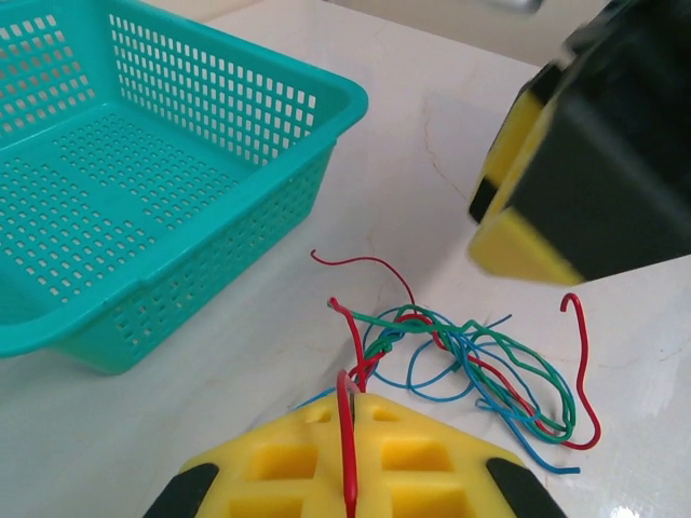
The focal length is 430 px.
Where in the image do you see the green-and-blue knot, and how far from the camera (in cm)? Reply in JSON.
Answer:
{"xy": [464, 351], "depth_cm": 26.3}

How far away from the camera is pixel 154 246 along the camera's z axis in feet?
0.618

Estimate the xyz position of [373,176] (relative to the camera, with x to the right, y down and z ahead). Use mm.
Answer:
(25, -76, 395)

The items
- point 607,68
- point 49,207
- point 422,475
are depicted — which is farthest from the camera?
point 49,207

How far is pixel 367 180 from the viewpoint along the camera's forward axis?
0.391 meters

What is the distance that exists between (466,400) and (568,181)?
0.172 meters

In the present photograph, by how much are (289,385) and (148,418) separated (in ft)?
0.269

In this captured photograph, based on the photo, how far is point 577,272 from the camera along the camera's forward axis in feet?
0.442

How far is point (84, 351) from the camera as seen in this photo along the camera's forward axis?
209 mm

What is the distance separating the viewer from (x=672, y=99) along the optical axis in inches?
4.39

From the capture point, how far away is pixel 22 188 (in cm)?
36.2

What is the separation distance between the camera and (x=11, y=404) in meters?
0.242

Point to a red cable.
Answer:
[348, 432]

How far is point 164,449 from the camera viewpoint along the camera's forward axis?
231mm

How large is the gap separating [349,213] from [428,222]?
0.067 m

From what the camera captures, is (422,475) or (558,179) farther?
(558,179)

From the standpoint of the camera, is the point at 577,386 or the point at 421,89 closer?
the point at 577,386

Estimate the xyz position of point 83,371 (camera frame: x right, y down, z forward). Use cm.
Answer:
(-16.1, 6.9, 25.8)

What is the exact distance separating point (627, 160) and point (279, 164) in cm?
16.4
